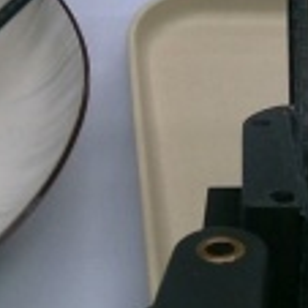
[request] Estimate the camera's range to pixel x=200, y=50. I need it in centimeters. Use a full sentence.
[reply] Pixel x=200, y=50 has a depth from the camera of 24.4 cm.
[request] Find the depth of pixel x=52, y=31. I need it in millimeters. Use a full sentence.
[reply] Pixel x=52, y=31 lies at roughly 210 mm from the camera.
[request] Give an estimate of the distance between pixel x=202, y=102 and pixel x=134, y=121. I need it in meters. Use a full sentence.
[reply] The straight-line distance between pixel x=202, y=102 and pixel x=134, y=121 is 0.037 m.
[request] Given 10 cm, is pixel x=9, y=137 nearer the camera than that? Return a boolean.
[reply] False
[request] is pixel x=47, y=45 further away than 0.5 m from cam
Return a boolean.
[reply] False
